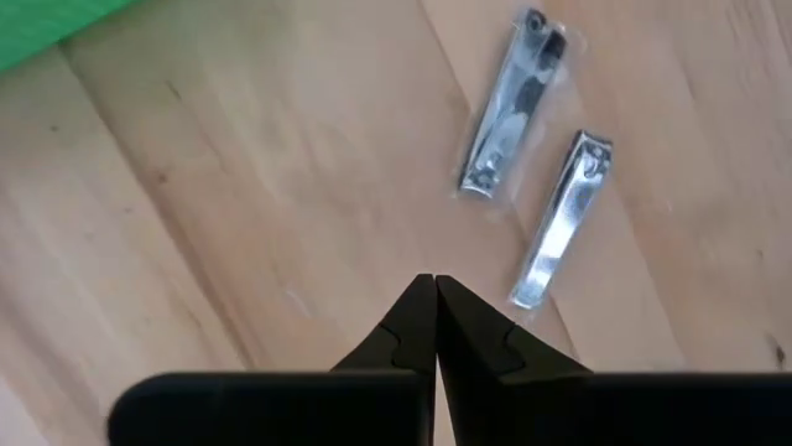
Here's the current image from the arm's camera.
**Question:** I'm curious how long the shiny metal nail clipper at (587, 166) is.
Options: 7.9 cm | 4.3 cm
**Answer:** 7.9 cm

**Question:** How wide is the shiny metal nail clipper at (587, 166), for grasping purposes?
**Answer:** 1.4 cm

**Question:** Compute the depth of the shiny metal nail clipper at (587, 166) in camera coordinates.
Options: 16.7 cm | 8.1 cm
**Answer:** 16.7 cm

